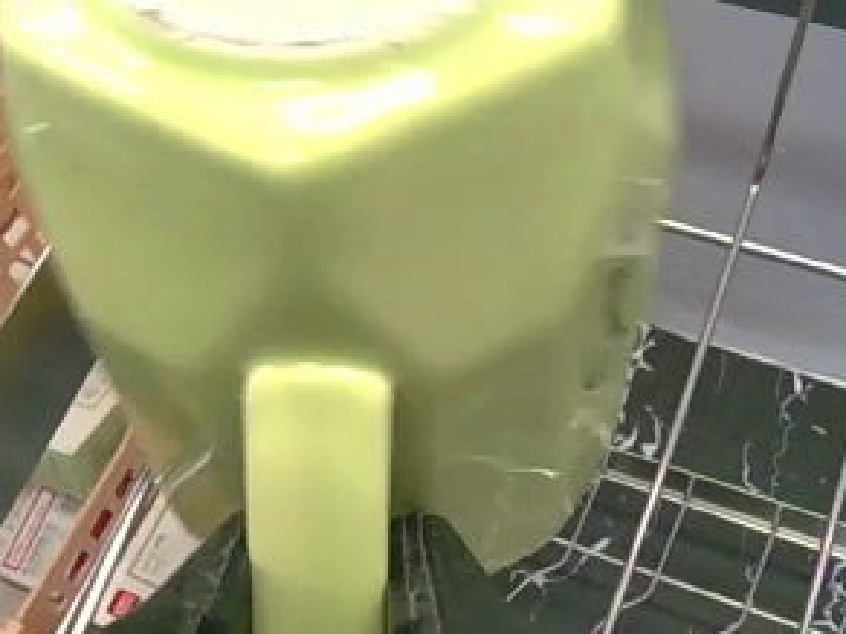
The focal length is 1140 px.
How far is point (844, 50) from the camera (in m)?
0.425
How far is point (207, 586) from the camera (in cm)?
11.0
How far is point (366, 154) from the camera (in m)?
0.105
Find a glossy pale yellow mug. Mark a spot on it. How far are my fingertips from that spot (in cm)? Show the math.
Where the fingertips would meet: at (331, 532), depth ≈ 14.9 cm
Glossy pale yellow mug: at (328, 10), depth ≈ 10.7 cm
Ahead = object depth - fingertip depth = 10.7 - 14.9 = -4.2 cm
Right of the fingertips ≈ 0.2 cm
Down from the fingertips ≈ -5.4 cm
Total distance = √(ahead² + right² + down²) = √((-4.2)² + 0.2² + (-5.4)²) = 6.8 cm
